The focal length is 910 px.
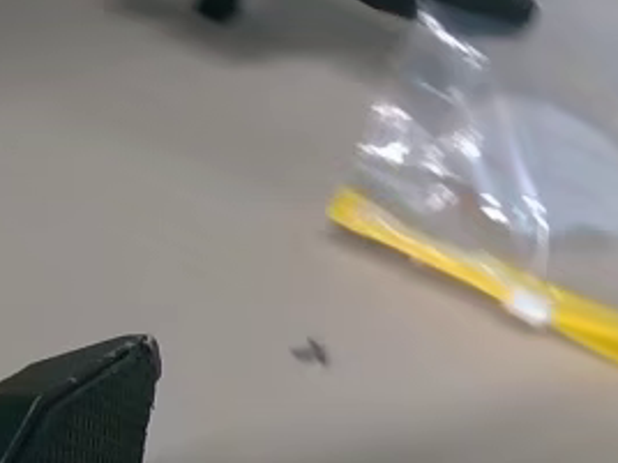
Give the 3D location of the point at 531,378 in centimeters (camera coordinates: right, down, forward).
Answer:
(5.6, 3.7, 22.1)

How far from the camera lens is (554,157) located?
278 millimetres

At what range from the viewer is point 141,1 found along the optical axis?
27.6cm

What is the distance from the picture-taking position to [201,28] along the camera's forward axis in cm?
27.5

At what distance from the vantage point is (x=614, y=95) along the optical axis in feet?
1.01

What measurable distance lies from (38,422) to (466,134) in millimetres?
216

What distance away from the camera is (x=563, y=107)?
0.972 feet

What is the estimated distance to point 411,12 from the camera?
25.4 cm

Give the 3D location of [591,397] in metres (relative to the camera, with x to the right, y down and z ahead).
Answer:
(0.071, 0.042, 0.222)

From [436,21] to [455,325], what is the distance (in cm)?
8.8

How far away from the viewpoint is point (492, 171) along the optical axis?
0.27 meters

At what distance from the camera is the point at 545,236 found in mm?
255

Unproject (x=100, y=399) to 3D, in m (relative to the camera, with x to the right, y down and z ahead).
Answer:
(-0.020, 0.016, 0.087)

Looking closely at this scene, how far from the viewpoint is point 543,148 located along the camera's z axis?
280 millimetres
